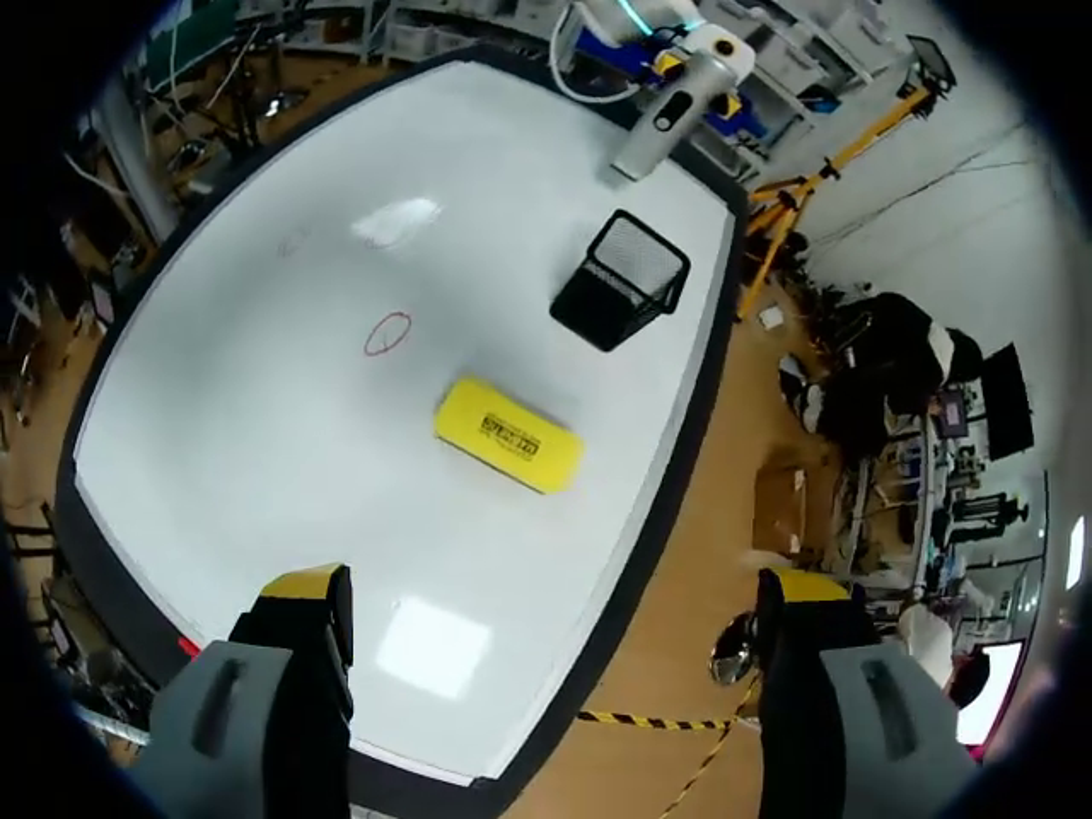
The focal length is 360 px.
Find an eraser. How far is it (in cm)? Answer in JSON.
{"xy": [507, 435], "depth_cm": 26.3}
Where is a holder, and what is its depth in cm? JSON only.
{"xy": [618, 278], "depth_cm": 24.0}
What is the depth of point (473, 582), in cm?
25.5
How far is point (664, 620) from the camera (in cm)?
115.8
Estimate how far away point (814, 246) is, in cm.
178.0
